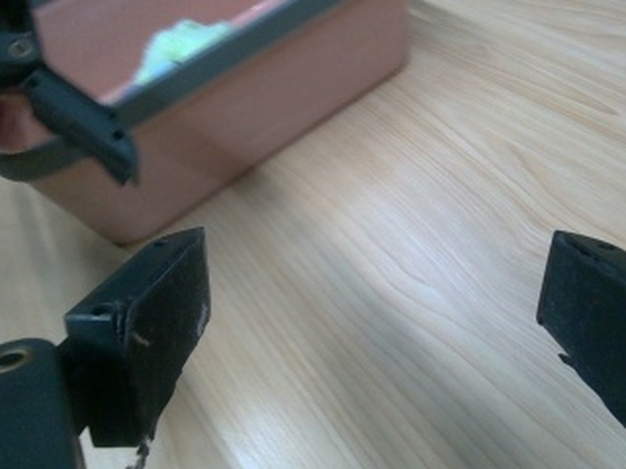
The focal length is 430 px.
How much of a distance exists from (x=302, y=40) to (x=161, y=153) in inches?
3.86

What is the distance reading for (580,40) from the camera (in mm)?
275

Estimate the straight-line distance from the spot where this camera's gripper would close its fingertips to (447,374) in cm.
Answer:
10.0

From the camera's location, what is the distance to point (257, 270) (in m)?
0.236

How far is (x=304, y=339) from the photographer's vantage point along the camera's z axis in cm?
20.8

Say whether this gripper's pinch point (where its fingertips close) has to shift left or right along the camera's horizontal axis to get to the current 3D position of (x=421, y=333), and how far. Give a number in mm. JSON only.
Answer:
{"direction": "right", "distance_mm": 36}

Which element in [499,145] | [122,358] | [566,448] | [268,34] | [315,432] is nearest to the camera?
[122,358]

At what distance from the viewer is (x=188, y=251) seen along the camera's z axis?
8.5 centimetres

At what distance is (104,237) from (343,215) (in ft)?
0.474

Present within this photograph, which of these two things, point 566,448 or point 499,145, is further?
point 499,145

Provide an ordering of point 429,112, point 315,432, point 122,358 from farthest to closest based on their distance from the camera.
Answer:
point 429,112, point 315,432, point 122,358

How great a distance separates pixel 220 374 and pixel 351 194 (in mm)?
121

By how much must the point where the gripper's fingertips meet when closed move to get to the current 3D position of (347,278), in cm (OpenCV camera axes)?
(0.4, 1.6, 10.8)

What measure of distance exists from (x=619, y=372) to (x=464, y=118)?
218mm

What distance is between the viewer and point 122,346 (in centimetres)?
6.4

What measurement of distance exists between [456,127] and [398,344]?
0.142 meters

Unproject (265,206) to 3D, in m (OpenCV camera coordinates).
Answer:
(-0.029, -0.017, 0.260)

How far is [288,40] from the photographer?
227mm

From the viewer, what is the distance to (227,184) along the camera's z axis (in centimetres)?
27.6

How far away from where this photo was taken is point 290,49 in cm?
23.3

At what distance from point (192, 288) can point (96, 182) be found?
16.1cm

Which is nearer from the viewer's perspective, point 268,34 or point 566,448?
point 566,448

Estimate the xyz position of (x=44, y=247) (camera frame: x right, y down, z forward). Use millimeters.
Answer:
(-175, 8, 283)

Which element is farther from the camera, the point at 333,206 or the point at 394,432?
the point at 333,206

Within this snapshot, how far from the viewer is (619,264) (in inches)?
2.88

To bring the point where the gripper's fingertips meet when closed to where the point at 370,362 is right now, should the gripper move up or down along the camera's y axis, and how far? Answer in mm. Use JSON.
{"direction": "down", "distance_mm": 52}

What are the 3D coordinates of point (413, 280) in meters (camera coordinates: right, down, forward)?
(0.050, 0.023, 0.210)
